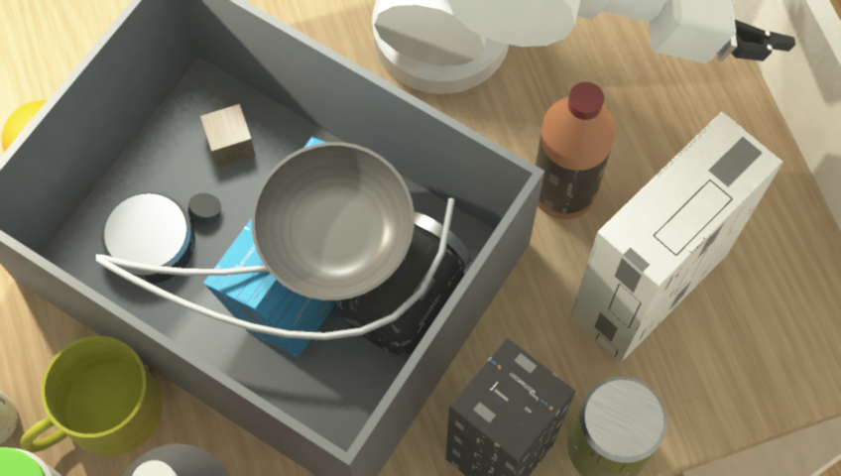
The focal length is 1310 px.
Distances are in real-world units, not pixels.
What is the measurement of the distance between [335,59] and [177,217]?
22.7 centimetres

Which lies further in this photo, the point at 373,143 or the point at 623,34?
the point at 623,34

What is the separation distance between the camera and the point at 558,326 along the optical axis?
4.080 feet

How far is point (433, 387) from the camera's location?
1.212 metres

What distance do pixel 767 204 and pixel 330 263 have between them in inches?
17.60

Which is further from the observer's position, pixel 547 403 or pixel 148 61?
pixel 148 61

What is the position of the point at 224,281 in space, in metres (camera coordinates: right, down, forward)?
(-0.174, 0.038, 1.160)

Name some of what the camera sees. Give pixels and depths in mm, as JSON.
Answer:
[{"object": "box", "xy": [507, 416], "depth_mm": 1010}]

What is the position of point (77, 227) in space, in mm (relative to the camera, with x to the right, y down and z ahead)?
(-335, -10, 1279)

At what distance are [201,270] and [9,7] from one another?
1.410 ft

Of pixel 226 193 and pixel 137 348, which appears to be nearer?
pixel 137 348

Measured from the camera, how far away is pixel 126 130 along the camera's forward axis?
1.290m

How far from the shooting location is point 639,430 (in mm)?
1095

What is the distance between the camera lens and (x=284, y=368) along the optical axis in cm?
122.6

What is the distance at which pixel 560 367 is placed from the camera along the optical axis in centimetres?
122.9

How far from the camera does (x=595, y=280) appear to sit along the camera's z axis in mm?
1127

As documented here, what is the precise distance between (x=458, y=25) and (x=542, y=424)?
16.00 inches

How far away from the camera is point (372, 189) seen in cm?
115.5
